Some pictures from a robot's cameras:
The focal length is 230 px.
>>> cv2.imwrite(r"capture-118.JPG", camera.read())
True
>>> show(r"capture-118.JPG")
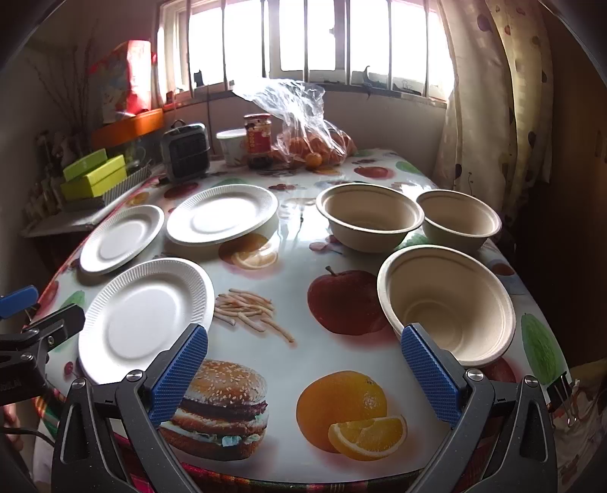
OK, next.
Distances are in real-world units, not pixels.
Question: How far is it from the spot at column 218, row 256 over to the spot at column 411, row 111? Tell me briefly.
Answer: About 768 mm, straight-line.

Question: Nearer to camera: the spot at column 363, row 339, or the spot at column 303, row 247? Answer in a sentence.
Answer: The spot at column 363, row 339 is closer to the camera.

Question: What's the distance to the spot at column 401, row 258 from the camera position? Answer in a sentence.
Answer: I'd say 198 mm.

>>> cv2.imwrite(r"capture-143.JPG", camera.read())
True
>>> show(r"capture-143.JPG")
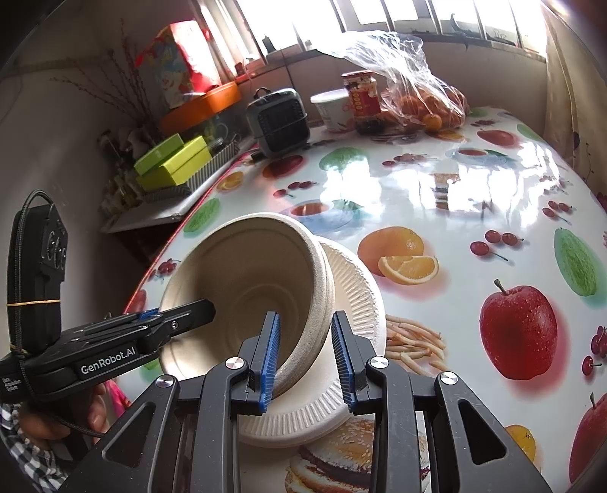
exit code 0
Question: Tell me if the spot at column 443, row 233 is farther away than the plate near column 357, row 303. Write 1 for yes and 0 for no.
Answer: 1

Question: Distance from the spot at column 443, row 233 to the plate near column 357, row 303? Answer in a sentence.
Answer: The distance is about 124 mm.

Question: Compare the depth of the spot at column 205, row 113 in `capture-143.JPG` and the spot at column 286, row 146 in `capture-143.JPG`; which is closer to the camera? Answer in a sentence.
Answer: The spot at column 286, row 146 in `capture-143.JPG` sits closer.

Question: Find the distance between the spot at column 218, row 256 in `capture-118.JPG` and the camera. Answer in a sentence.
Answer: It's roughly 271 mm from the lens.

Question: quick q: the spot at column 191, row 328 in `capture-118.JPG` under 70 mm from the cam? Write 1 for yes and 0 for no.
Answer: 0

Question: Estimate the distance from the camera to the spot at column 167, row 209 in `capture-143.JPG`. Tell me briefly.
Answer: Around 522 mm.

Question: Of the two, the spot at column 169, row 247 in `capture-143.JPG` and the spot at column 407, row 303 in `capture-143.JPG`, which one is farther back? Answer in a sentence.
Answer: The spot at column 169, row 247 in `capture-143.JPG` lies farther out.

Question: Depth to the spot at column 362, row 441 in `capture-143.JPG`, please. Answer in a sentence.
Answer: That's 114 mm.

